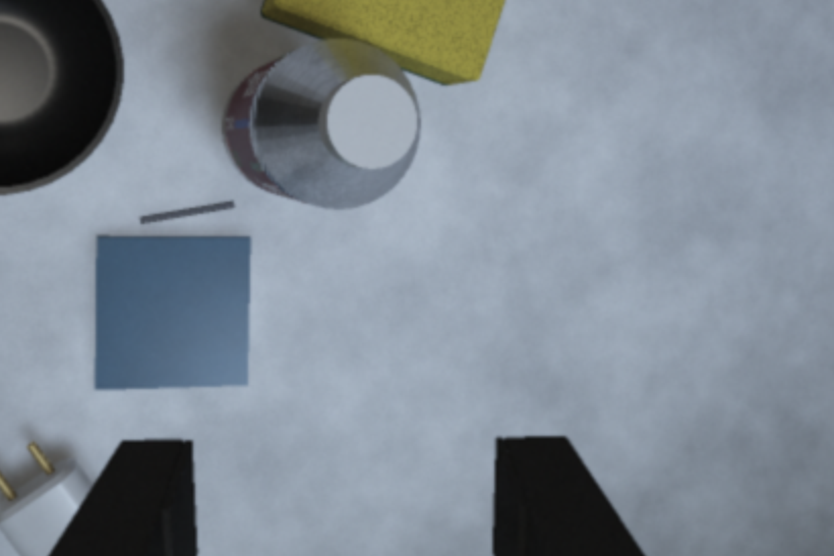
Prompt: Suppose you drive the end effector forward by 0.2 meters. Would you still come up short of the driver bit?
Response: Yes

Prompt: Which side of the fingers is the tile at x=171, y=312 on, and how far over? Tell me briefly.
Response: About 0.077 meters to the left, I think.

Prompt: To aim straight at the plug, how far up or down in the tool frame should the gripper travel? Answer in a sentence.
Response: You need 0.152 meters down.

Prompt: Required end-effector translation to the bottle? Reply in plain English.
Response: 0.006 meters to the left, 0.021 meters up and 0.196 meters forward, gripper frame.

Prompt: Is the closest approach of the TCP's axis to the point at x=236, y=239 within 0.032 meters?
Response: No

Prompt: What advance is still needed to bring the fingertips level with the plug? Tell me briefly.
Response: Approximately 0.260 meters.

Prompt: How far are you from the point at x=590, y=316? Measure from the fingertips. Tell me briefly.
Response: 0.394 meters, roughly.

